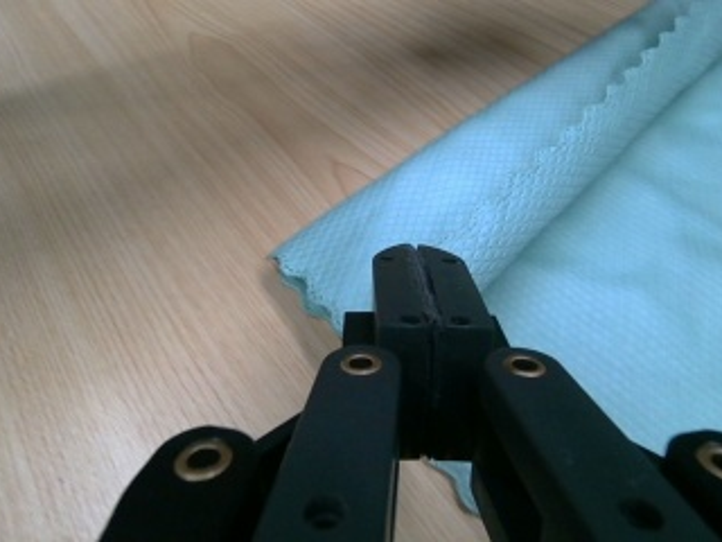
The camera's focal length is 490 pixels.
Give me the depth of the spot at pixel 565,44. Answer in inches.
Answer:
about 9.2in
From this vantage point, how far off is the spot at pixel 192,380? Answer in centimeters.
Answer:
about 14.0cm
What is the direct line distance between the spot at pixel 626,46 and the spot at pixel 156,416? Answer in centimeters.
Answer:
about 21.6cm
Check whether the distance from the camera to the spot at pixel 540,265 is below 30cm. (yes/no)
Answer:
yes
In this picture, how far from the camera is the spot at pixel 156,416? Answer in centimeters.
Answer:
about 13.4cm
